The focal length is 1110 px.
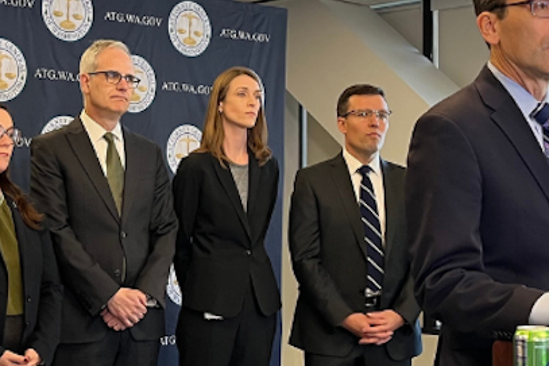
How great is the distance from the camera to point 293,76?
8.83 metres

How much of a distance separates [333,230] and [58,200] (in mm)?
1033

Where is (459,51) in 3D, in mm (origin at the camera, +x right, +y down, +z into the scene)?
(1391, -982, 8403)

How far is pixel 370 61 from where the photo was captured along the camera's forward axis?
27.0ft

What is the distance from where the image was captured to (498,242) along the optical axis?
1971 mm

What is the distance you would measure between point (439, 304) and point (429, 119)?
34cm

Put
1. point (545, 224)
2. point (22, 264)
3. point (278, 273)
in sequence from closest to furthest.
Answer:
point (545, 224) → point (22, 264) → point (278, 273)

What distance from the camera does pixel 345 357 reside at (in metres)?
4.14

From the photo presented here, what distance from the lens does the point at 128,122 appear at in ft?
16.4

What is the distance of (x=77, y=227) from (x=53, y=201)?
0.41 feet

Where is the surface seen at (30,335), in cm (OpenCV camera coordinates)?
(-80, 50, 368)

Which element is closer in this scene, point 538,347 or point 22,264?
point 538,347

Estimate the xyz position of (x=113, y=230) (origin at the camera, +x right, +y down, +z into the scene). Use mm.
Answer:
(-563, 168, 3952)

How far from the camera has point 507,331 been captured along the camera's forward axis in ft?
6.05

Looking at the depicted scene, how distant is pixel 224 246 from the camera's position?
13.5 ft

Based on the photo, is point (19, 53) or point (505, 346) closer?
point (505, 346)

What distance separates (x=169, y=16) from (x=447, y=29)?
12.4 ft

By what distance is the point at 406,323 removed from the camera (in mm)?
4168

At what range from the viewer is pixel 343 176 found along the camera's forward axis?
4312 millimetres

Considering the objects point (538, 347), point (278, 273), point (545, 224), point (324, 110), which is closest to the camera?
point (538, 347)

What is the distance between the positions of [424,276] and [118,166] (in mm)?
2254

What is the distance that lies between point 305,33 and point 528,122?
678cm

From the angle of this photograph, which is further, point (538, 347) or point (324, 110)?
point (324, 110)
